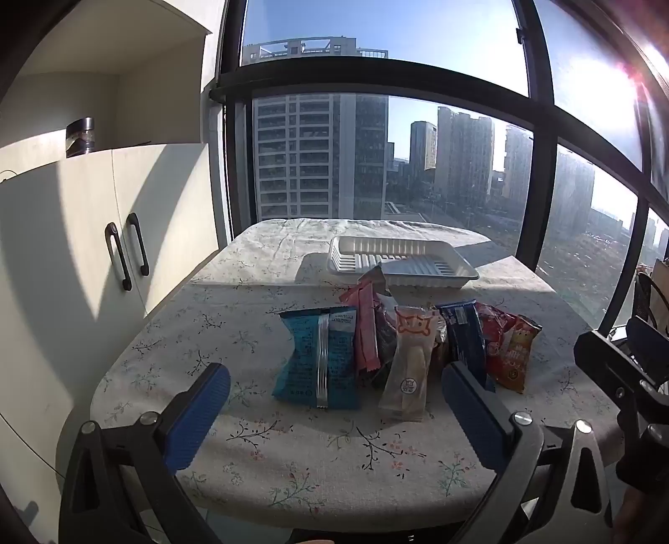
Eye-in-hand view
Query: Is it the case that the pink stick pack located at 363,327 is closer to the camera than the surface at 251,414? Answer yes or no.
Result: No.
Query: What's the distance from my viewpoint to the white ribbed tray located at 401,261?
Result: Roughly 0.537 metres.
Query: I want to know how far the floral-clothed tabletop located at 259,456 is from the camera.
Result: Roughly 0.175 metres.
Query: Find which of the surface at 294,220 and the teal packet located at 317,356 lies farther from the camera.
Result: The surface at 294,220.
